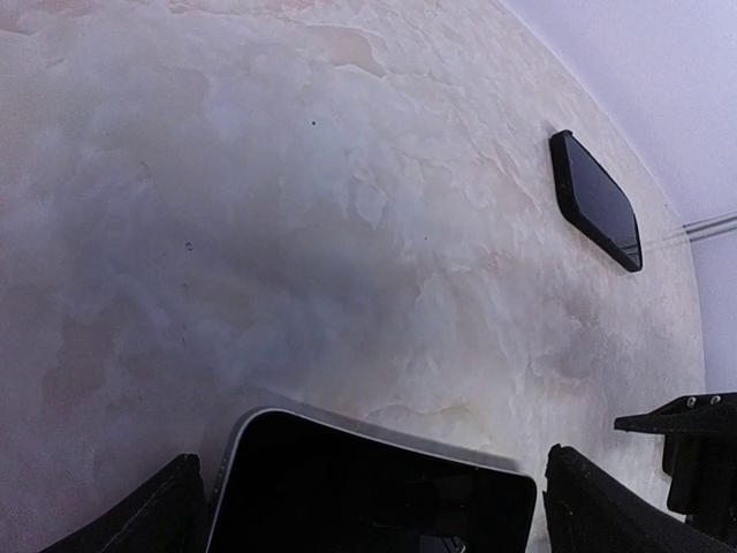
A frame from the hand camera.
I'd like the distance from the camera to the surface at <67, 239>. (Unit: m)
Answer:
about 0.089m
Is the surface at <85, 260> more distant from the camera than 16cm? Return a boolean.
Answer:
false
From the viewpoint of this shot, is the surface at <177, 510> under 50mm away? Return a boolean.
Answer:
false
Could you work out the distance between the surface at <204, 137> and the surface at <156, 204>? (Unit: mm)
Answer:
about 28mm
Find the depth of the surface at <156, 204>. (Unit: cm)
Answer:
about 10.6cm
